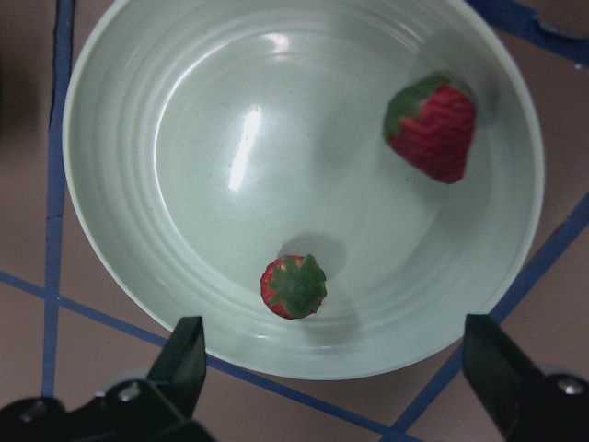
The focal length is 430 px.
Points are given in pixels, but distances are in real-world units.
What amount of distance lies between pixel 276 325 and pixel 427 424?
121 mm

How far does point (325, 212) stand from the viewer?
0.653ft

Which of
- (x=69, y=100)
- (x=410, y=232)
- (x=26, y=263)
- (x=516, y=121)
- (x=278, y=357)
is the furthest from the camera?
(x=26, y=263)

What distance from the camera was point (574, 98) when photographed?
0.529 ft

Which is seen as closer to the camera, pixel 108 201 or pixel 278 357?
pixel 108 201

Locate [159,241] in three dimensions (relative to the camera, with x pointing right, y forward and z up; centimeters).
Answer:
(-7.2, 21.9, -1.1)

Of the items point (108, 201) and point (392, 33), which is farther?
point (108, 201)

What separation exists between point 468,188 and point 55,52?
0.19m

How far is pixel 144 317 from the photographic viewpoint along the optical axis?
10.48 inches

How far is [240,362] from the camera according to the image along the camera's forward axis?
229mm

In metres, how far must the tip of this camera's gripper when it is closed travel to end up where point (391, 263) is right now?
0.06

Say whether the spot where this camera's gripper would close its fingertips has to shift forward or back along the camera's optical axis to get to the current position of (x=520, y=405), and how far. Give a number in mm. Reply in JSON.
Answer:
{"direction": "back", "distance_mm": 57}

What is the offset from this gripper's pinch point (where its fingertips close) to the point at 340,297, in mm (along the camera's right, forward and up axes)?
(8, 60, -1)

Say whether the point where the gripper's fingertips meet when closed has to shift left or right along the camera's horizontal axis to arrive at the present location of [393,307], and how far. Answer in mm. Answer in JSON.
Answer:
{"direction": "right", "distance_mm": 33}

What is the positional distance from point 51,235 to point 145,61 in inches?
5.28

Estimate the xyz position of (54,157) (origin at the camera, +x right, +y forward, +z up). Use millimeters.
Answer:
(-126, 219, 32)

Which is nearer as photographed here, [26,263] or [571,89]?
[571,89]

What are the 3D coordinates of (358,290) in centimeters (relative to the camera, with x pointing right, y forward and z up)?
(2.8, 21.5, -3.5)

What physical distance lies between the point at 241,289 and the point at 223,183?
0.200 ft

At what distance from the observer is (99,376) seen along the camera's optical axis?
0.30 m

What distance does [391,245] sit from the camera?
7.90 inches

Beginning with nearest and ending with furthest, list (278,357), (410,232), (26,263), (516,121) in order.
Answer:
(516,121), (410,232), (278,357), (26,263)

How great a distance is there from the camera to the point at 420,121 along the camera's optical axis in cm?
15.5

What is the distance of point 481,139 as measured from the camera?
162 millimetres

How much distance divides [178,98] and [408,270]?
12.9cm

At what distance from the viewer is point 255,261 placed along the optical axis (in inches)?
8.65

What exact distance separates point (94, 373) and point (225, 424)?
10.0cm
